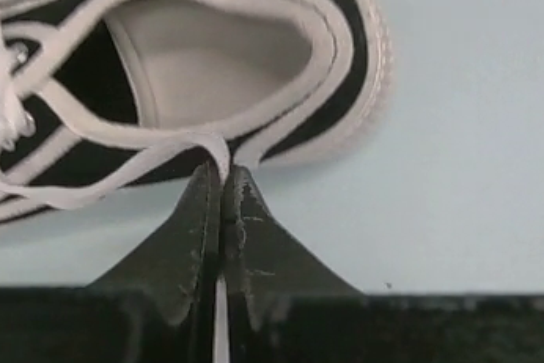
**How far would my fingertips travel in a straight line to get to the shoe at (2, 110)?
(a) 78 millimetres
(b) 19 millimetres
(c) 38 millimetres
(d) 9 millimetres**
a

